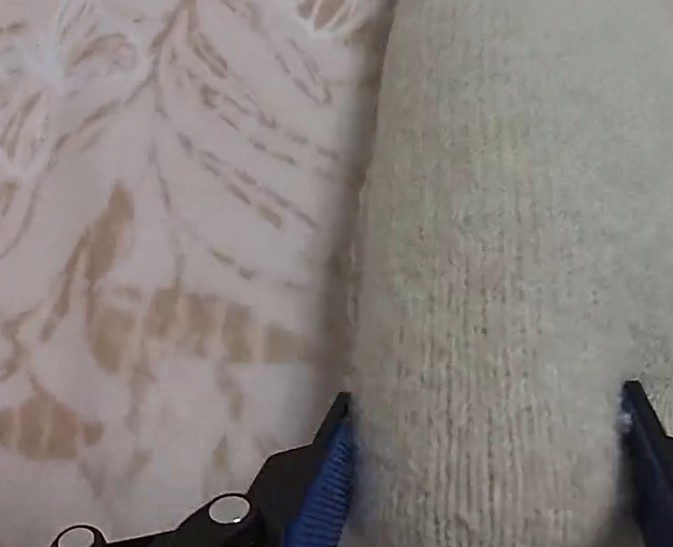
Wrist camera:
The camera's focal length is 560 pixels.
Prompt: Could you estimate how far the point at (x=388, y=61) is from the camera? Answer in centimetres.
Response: approximately 15.2cm

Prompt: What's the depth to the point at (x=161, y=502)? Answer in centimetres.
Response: approximately 12.4cm

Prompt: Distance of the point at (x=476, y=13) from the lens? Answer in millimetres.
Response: approximately 149mm

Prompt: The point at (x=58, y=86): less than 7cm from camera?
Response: nope

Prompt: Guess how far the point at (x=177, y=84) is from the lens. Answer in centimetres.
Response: approximately 16.6cm

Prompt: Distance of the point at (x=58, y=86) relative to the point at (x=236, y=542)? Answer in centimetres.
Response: approximately 14.5cm

